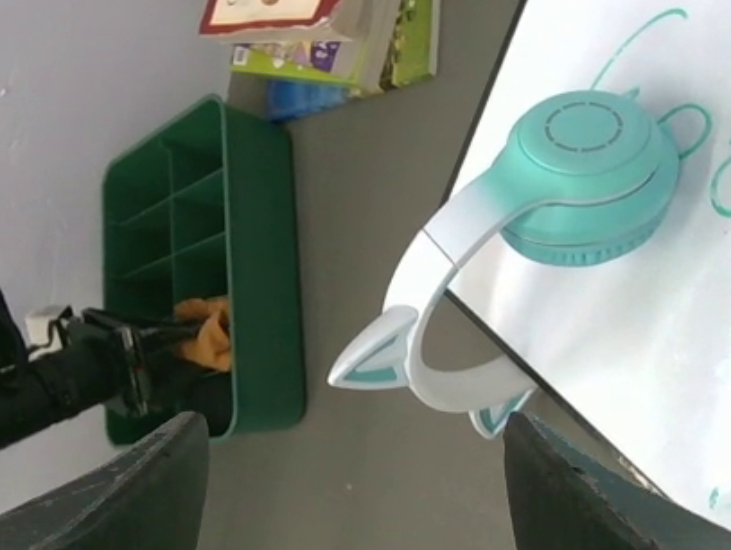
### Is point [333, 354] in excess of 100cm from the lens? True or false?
False

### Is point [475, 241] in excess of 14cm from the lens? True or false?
True

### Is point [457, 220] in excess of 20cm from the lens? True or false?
True

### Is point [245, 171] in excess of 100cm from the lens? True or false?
False

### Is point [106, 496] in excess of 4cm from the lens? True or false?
True

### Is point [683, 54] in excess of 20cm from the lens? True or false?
True

